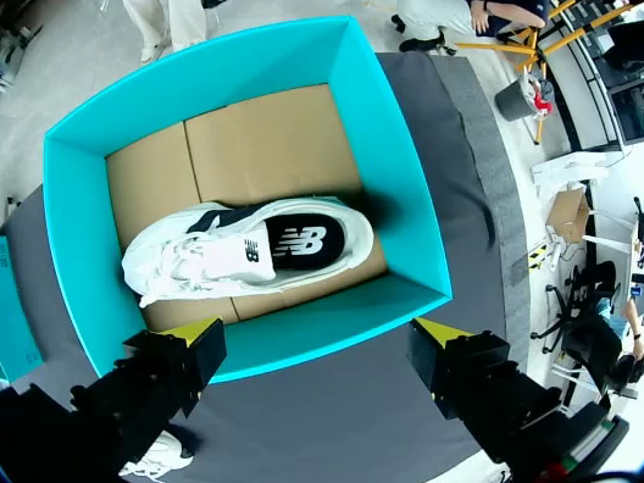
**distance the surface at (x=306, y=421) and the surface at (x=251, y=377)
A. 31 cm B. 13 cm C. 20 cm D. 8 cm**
B. 13 cm

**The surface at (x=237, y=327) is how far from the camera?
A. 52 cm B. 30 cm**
B. 30 cm

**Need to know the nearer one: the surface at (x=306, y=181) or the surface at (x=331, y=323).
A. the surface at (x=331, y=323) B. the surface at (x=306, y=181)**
A. the surface at (x=331, y=323)

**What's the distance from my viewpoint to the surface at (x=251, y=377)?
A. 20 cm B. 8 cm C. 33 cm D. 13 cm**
C. 33 cm

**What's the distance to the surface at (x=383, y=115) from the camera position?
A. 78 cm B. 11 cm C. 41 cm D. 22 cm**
D. 22 cm

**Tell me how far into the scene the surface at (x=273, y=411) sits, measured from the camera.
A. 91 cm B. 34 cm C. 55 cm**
B. 34 cm

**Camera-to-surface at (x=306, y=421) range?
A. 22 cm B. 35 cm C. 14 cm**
B. 35 cm

